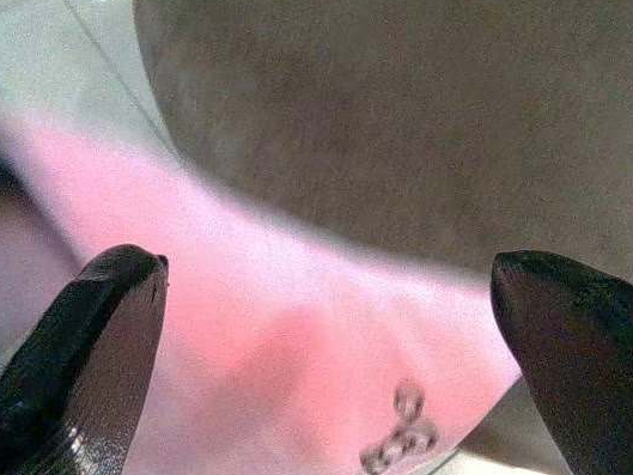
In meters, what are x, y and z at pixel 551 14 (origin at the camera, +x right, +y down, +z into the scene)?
(0.159, -0.151, 0.334)

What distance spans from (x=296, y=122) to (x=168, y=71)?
12.5 centimetres

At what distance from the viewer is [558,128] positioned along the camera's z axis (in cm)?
29.3

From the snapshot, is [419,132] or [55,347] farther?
[419,132]

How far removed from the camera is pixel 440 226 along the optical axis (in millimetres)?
272

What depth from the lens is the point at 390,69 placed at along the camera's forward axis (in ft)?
1.021

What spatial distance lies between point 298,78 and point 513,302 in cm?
25.2

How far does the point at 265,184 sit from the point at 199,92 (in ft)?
0.310

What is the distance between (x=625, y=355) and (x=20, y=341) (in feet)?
0.268

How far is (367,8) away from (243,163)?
5.40 inches

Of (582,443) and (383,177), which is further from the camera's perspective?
(383,177)

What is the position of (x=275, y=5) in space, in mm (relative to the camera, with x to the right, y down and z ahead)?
(-29, -165, 342)

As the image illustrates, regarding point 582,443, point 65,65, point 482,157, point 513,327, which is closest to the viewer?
point 582,443

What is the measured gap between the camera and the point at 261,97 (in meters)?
0.320

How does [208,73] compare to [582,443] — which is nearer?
[582,443]

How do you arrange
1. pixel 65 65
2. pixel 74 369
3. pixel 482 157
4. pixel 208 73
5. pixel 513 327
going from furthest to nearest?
pixel 65 65
pixel 208 73
pixel 482 157
pixel 513 327
pixel 74 369

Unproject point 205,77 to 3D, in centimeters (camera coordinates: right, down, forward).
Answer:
(-7.9, -11.4, 34.1)

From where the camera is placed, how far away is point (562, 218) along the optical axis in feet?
0.892

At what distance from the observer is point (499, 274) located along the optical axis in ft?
0.345

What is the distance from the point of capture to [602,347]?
72mm

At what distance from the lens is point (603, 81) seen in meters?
0.310

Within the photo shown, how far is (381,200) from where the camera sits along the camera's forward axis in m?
0.282
